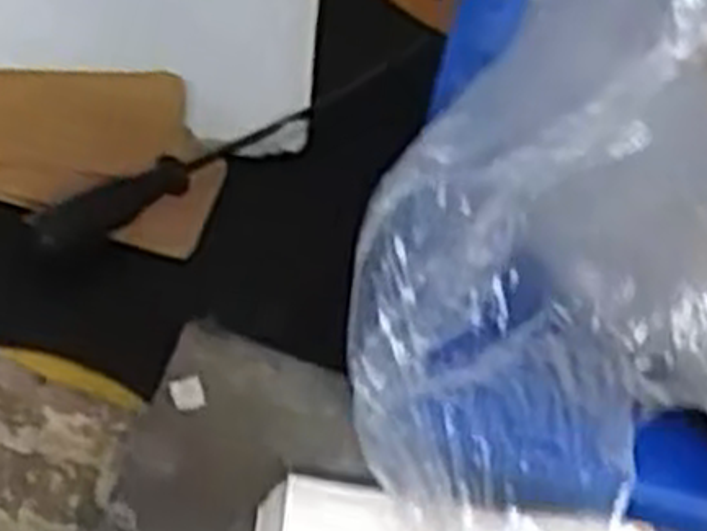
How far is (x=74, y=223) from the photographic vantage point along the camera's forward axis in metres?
0.61

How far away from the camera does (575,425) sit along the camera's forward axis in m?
0.37

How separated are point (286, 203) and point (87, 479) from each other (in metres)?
0.15

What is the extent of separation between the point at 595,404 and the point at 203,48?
1.653ft

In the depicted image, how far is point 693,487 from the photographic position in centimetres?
47.4

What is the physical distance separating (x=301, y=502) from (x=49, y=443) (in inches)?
5.95

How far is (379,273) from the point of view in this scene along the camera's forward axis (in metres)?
0.34

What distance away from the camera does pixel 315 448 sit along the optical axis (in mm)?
481

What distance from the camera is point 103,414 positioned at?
1.824 feet

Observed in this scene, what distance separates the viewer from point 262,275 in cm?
59.6

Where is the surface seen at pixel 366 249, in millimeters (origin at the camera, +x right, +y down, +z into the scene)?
(3, -4, 337)

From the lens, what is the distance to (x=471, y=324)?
0.35 metres

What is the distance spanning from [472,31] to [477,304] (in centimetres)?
9.3

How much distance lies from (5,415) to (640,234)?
10.84 inches

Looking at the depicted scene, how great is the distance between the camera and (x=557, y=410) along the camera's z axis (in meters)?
0.37

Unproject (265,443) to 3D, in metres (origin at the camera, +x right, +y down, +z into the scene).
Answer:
(-0.033, 0.065, 0.485)

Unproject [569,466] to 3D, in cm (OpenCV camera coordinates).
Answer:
(6.0, 5.6, 38.1)
